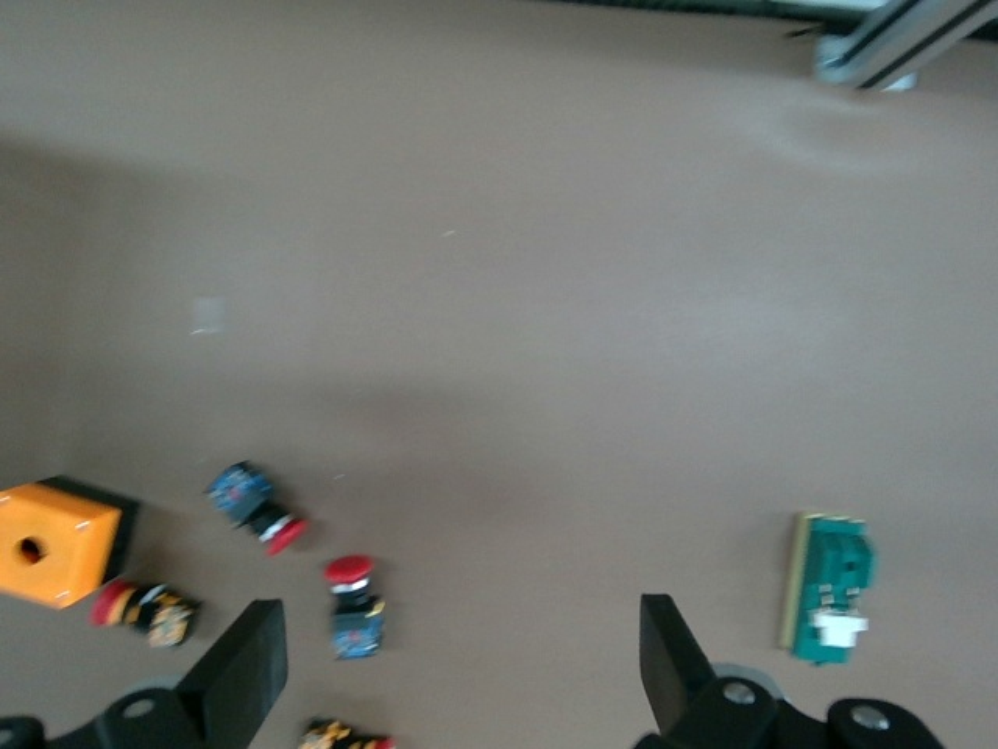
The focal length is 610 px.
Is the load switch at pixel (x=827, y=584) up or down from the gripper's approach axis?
down

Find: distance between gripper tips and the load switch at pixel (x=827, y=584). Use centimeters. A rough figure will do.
42

